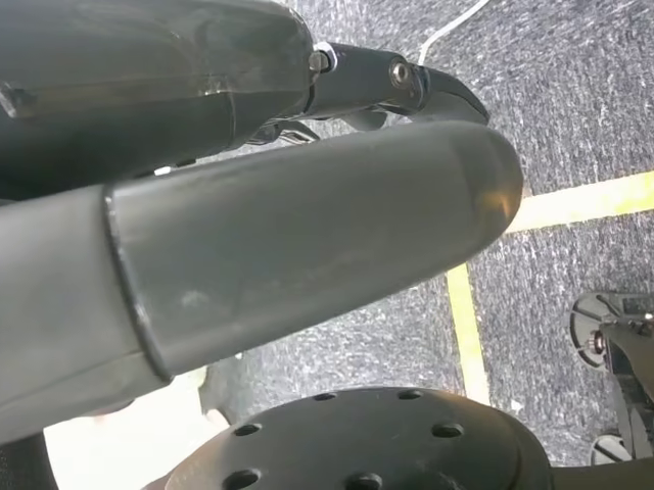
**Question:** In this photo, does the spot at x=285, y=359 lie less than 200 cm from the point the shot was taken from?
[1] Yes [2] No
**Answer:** 1

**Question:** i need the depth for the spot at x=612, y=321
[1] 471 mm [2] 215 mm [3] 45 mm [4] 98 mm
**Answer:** 1

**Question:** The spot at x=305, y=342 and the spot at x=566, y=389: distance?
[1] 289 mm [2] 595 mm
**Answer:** 2

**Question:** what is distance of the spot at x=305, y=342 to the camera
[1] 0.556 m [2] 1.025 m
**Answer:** 2

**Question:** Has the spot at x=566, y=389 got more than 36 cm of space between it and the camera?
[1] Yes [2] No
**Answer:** 1

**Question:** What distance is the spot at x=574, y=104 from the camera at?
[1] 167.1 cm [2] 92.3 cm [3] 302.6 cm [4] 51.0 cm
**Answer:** 4

